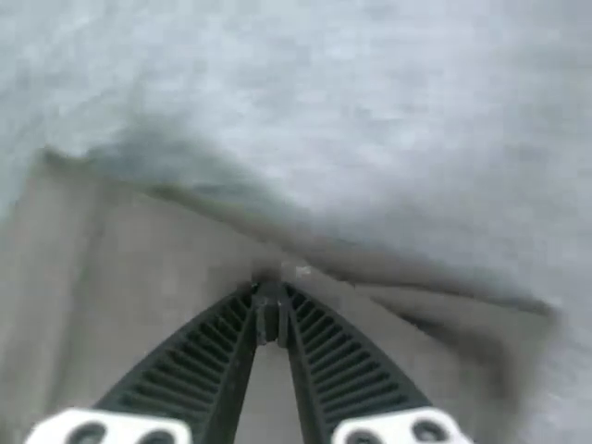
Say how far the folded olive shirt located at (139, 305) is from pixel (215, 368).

Around 6.0 cm.

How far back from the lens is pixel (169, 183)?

Around 13.7 cm.

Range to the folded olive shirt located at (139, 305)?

Around 14.2 cm.

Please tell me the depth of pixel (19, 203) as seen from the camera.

Around 13.4 cm.

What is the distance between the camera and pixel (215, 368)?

Around 9.4 cm.

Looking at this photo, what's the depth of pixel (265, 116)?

Around 13.3 cm.

